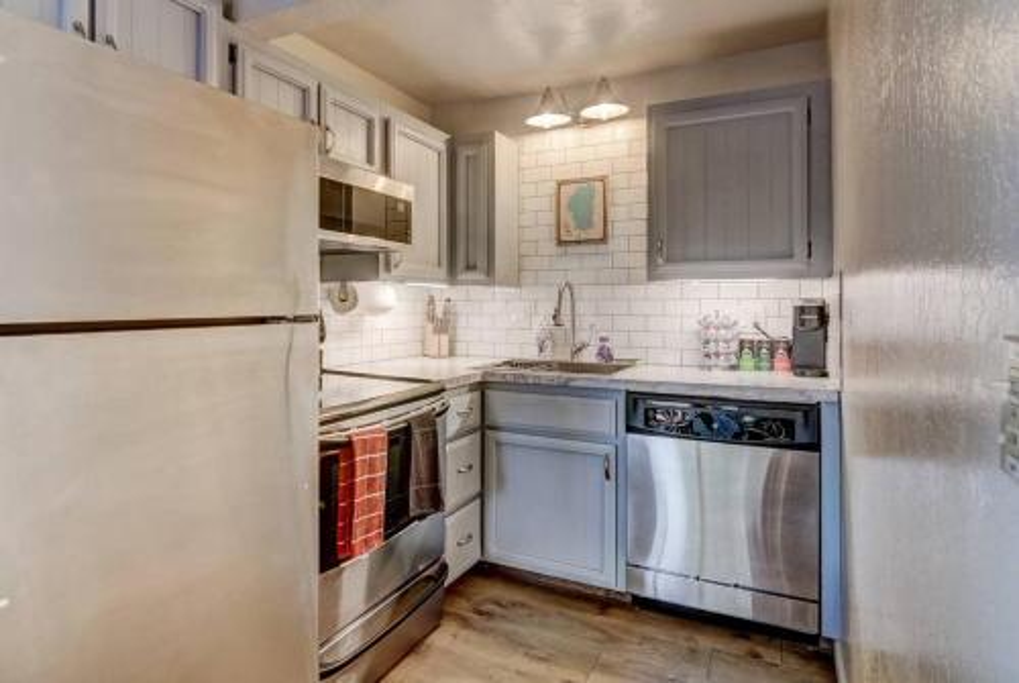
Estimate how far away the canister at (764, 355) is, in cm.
268.0
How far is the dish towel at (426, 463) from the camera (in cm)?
214.5
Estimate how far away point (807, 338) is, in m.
2.463
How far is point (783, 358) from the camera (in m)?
2.641
